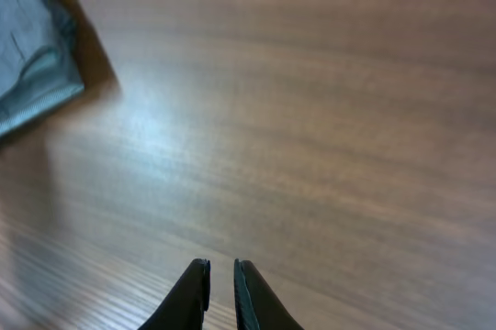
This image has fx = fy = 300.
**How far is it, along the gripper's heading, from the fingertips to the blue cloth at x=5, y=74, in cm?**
Approx. 28.3 cm

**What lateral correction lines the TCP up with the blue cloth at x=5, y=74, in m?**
Left by 0.254 m

